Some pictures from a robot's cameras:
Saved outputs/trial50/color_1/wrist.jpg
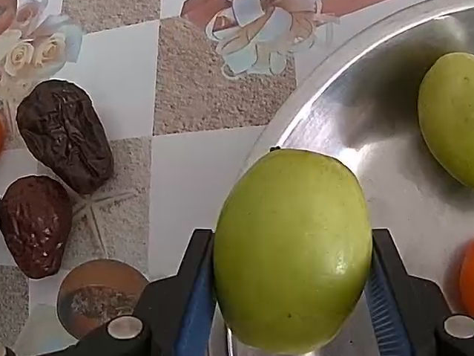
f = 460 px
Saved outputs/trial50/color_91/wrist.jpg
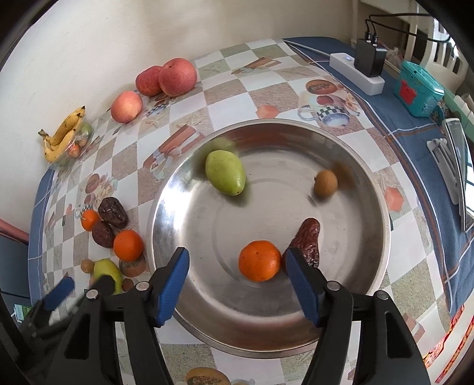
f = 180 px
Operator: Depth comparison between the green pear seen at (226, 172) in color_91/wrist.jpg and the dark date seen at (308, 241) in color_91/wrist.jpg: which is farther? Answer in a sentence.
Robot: I'd go with the green pear.
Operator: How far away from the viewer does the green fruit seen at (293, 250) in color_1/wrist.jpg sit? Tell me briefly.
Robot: Approximately 9.7 cm.
